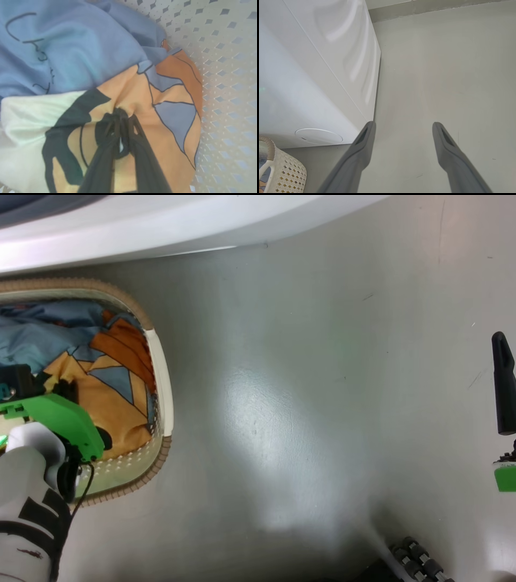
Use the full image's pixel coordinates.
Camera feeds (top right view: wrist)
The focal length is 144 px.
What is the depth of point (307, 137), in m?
0.332
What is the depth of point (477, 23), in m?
0.631
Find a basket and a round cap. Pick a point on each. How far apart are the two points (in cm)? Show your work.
Basket: at (289, 172), depth: about 30.9 cm
Round cap: at (318, 136), depth: about 32.9 cm
Difference across the image: about 9.6 cm
Depth difference = 32.9 - 30.9 = 2.0 cm
Total distance = sqrt(difference across the image^2 + depth difference^2) = sqrt(9.6^2 + 2.0^2) = 9.8 cm
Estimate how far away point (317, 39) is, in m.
0.207
